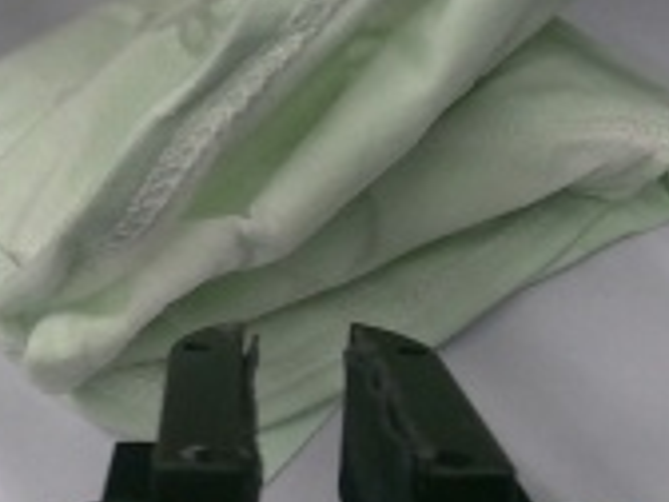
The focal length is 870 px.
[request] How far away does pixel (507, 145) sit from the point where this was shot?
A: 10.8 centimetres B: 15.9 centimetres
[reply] B: 15.9 centimetres
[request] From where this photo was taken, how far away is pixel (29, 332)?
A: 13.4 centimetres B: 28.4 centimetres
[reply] A: 13.4 centimetres
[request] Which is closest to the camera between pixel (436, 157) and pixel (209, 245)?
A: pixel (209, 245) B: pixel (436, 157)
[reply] A: pixel (209, 245)
